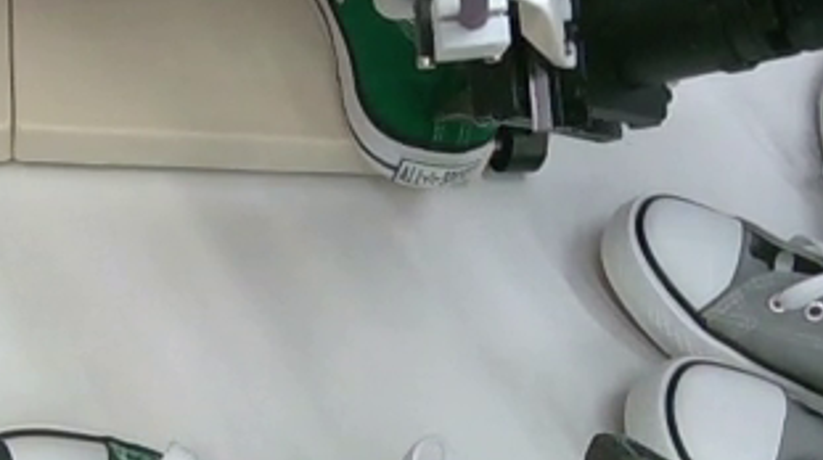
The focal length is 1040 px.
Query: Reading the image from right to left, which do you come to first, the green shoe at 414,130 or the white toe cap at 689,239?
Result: the white toe cap
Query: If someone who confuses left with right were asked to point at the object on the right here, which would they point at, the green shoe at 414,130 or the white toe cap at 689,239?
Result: the green shoe
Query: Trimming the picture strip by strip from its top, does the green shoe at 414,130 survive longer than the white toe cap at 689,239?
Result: no
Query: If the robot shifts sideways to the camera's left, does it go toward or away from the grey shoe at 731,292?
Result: away from
